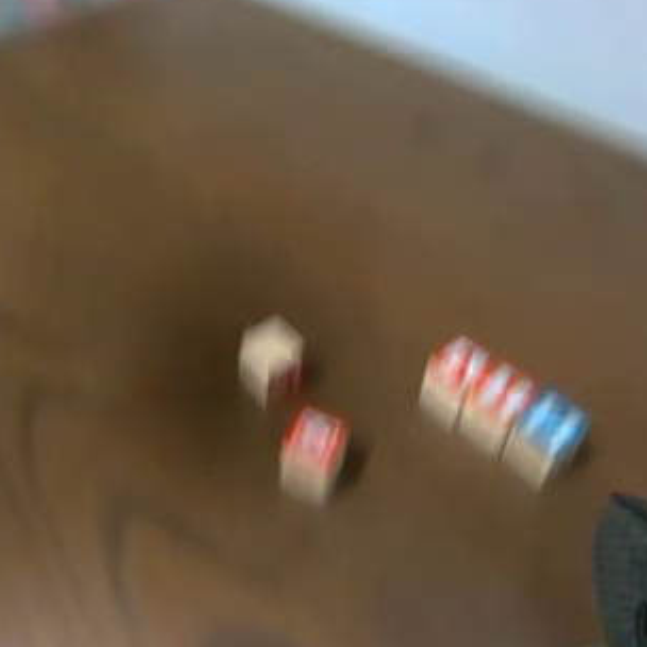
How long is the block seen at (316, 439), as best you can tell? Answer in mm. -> 51 mm.
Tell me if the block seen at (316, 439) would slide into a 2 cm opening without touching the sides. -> Nope.
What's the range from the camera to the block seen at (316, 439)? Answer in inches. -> 15.4 in.
